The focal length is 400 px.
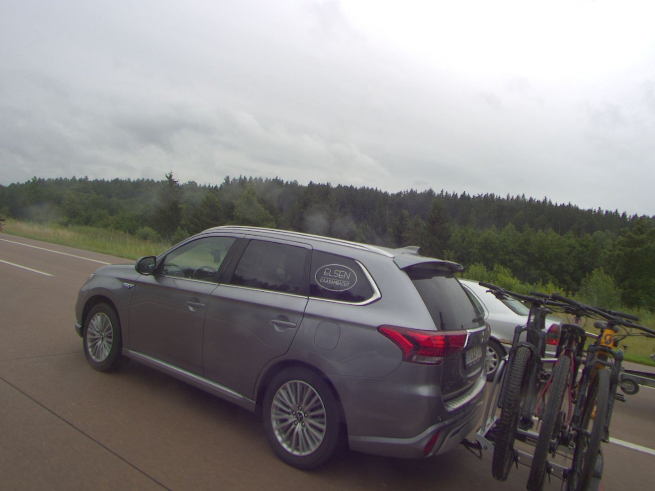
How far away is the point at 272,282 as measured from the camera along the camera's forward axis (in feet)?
10.7

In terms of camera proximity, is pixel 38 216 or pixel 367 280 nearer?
pixel 367 280

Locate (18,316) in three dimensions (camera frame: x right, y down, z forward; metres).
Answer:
(-4.63, 1.03, 6.28)

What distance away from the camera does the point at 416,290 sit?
2.65 metres

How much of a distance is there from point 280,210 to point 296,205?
6.28 meters

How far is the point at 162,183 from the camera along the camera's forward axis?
74.0 metres

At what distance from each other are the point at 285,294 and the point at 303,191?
64.6m

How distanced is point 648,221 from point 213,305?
43131 millimetres

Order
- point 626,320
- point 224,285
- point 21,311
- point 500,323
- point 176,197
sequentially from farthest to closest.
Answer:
1. point 176,197
2. point 626,320
3. point 21,311
4. point 224,285
5. point 500,323

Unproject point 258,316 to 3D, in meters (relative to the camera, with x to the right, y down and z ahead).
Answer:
(-0.52, 0.52, 3.10)

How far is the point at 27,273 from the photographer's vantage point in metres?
11.2

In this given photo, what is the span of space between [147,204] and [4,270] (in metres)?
72.6

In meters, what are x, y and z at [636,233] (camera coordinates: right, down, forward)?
(27.25, -1.00, 34.37)

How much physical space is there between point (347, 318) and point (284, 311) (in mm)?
526

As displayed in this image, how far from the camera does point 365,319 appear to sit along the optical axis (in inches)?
106

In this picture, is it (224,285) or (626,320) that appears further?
(626,320)

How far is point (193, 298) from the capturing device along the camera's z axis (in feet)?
11.8

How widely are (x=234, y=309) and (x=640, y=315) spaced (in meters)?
27.2

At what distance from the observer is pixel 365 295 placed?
2.71 m

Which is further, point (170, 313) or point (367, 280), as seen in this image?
point (170, 313)

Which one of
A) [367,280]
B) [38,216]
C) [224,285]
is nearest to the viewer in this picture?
[367,280]

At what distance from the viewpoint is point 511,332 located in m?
2.24

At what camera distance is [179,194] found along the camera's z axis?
3013 inches
